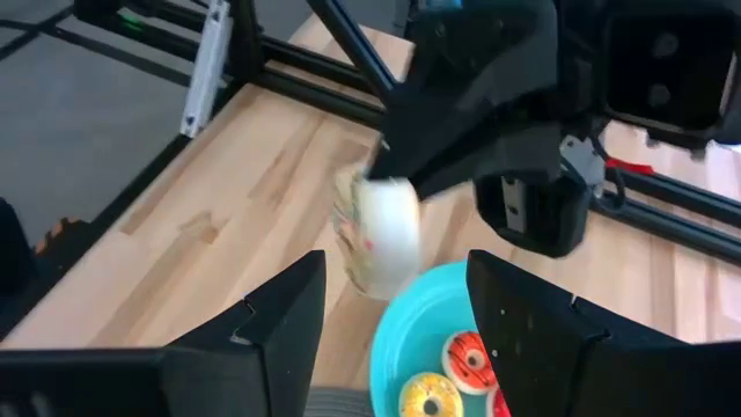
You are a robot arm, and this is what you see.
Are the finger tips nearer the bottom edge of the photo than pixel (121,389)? no
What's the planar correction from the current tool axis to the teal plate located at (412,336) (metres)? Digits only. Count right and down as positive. 0.028, 0.163
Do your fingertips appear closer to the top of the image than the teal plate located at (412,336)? yes
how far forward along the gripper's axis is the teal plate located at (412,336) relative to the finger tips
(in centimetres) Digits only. 16.8
